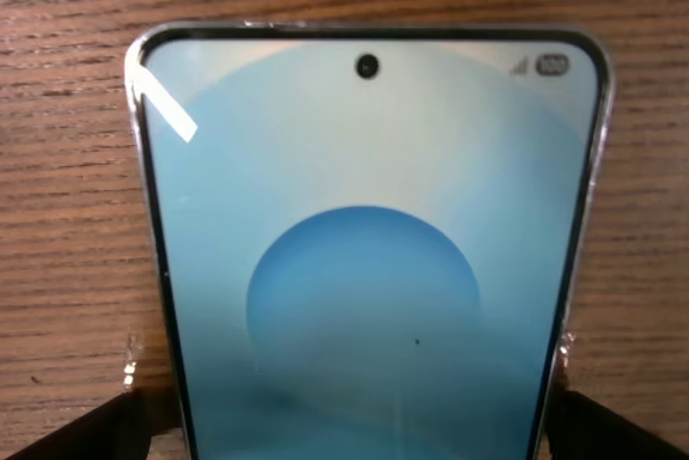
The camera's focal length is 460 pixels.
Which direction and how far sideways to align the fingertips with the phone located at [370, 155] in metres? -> About 0.004 m to the right, I think.
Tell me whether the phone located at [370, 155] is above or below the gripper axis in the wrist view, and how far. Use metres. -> Roughly 0.054 m up.
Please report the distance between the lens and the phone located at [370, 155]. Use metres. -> That's 0.073 m.
